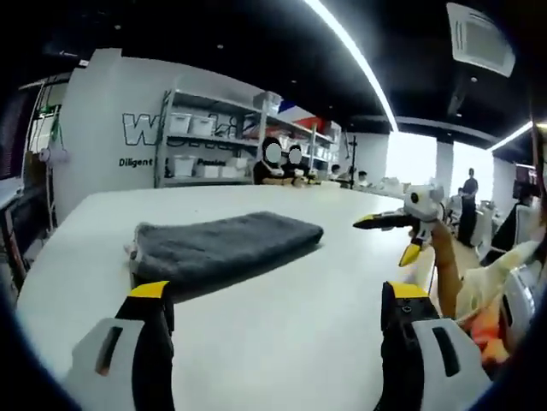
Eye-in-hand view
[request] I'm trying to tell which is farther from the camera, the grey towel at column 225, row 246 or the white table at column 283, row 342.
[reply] The grey towel is farther.
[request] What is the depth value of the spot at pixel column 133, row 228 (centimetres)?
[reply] I'd estimate 33.2 centimetres.
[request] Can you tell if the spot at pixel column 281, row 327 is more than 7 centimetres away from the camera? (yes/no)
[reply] Yes.
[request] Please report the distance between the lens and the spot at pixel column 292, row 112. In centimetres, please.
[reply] Depth: 400.2 centimetres.
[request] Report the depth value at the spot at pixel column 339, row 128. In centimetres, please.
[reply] Somewhere near 492.1 centimetres.
